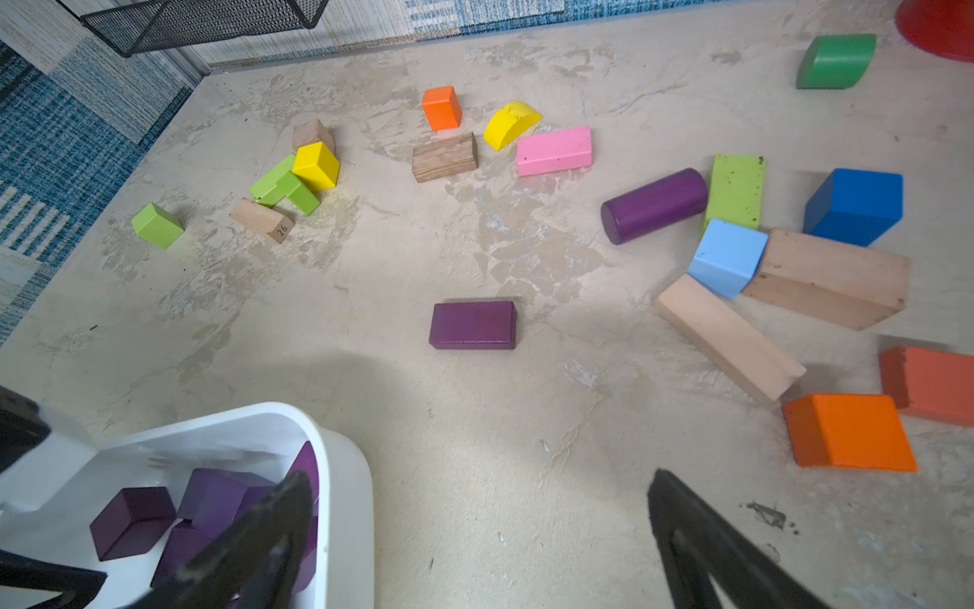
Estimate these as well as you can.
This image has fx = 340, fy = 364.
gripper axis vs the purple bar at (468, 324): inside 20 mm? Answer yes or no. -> No.
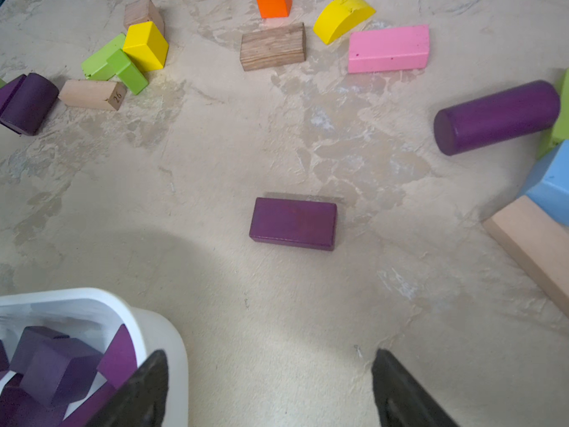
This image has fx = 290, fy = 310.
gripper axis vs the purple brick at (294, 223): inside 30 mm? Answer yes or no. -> Yes.
